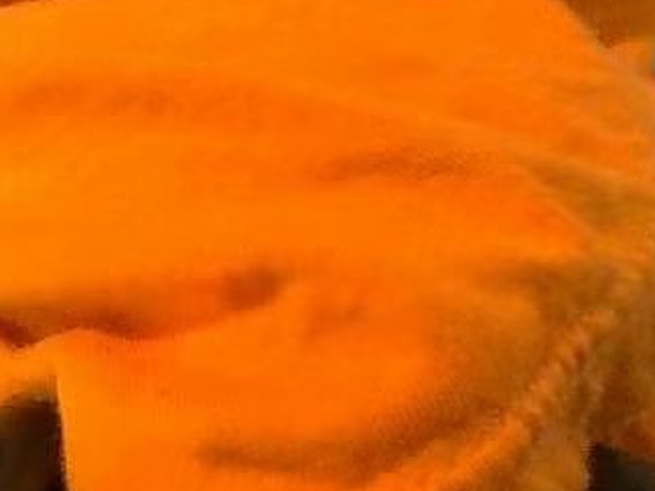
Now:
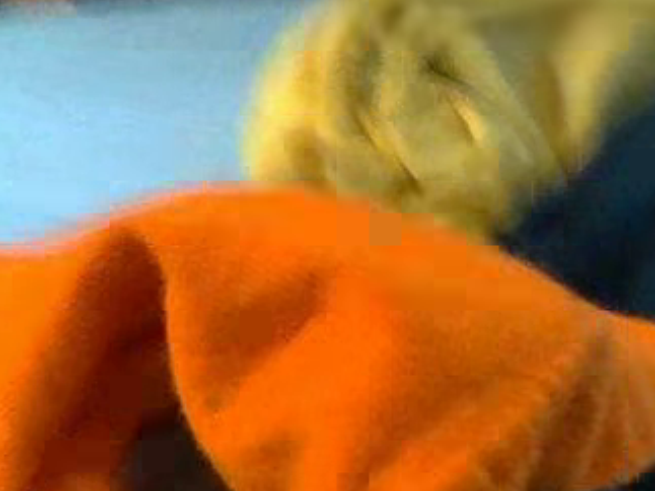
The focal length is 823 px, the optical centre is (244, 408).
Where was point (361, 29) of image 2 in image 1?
out of view
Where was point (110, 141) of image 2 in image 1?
out of view
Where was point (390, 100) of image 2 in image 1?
out of view
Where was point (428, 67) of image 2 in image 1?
out of view
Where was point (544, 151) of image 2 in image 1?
out of view
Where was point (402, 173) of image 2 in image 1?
out of view
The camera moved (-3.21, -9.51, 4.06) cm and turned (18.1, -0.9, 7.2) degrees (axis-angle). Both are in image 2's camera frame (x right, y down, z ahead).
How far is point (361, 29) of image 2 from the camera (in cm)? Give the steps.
Same point in image 1: out of view, so can't triangulate
Depth by eye: about 28.1 cm
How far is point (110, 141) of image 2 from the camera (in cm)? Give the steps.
Same point in image 1: out of view, so can't triangulate
Depth by eye: about 41.4 cm
